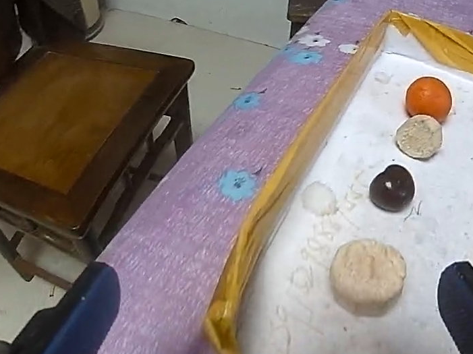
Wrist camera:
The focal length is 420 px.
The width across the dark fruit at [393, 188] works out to 0.028 meters.
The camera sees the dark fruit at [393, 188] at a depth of 0.227 meters.
